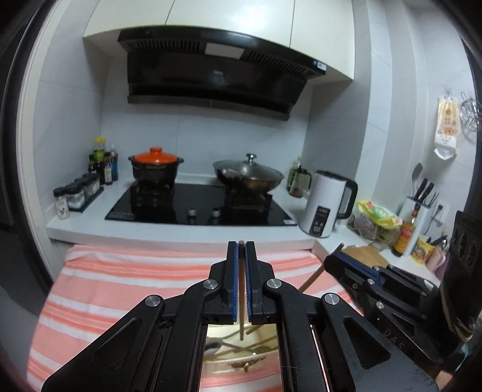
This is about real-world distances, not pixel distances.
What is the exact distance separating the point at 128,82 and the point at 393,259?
142.2cm

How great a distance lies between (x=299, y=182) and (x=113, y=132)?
1137mm

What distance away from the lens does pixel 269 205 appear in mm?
840

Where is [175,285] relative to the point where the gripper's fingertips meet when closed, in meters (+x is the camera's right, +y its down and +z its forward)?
(-0.166, 0.189, 0.297)

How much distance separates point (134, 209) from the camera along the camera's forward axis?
0.636 meters

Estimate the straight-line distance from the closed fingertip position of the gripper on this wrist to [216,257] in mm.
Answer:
440

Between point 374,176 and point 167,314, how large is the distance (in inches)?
39.12

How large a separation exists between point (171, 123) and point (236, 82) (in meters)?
0.410

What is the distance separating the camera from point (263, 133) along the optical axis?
1.050 metres

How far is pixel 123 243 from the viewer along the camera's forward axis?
47.5 cm

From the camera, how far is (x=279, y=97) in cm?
83.9

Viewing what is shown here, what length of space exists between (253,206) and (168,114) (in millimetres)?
665

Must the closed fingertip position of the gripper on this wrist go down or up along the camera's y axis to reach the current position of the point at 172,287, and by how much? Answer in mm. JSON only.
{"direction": "down", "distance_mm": 191}

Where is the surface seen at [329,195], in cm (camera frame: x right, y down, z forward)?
(32.5, -1.3, 61.4)

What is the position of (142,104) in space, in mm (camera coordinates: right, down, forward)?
(-529, -519, 815)

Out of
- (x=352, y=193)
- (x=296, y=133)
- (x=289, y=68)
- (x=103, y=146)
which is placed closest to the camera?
(x=352, y=193)

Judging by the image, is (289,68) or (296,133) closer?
(289,68)

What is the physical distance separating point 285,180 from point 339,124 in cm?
52.5

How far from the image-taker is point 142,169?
0.651 m

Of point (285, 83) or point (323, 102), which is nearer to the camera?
point (285, 83)

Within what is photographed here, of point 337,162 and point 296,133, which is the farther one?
point 296,133

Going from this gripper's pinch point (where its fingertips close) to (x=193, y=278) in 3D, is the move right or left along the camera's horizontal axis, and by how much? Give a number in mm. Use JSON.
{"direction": "left", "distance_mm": 124}

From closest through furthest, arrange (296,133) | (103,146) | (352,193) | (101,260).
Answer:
1. (101,260)
2. (352,193)
3. (103,146)
4. (296,133)

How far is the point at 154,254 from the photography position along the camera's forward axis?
482mm

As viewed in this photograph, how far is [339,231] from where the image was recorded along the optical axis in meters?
0.732

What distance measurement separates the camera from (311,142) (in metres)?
1.044

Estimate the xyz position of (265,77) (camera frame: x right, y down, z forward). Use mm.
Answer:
(123, -583, 747)
